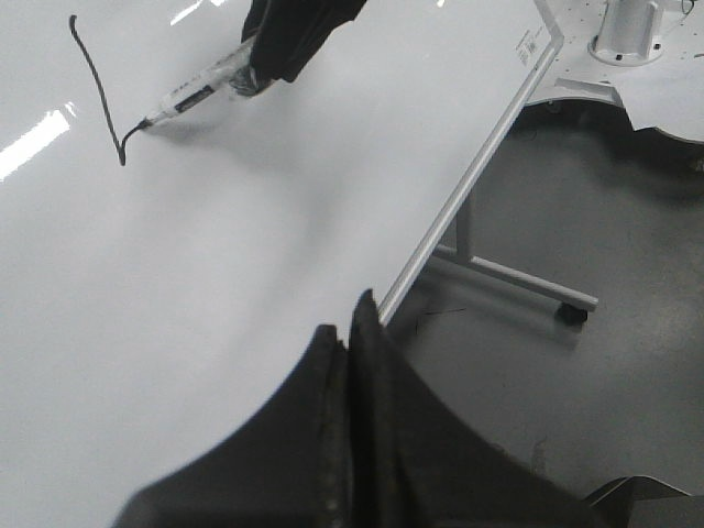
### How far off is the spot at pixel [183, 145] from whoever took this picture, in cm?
Depth: 37.9cm.

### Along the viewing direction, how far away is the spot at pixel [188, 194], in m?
0.378m or so.

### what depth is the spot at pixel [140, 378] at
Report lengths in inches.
13.8in from the camera.

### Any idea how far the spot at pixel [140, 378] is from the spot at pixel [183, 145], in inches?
Somewhere around 6.3in.

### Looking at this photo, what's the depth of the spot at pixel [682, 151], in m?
1.594m.

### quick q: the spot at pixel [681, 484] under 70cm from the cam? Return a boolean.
false

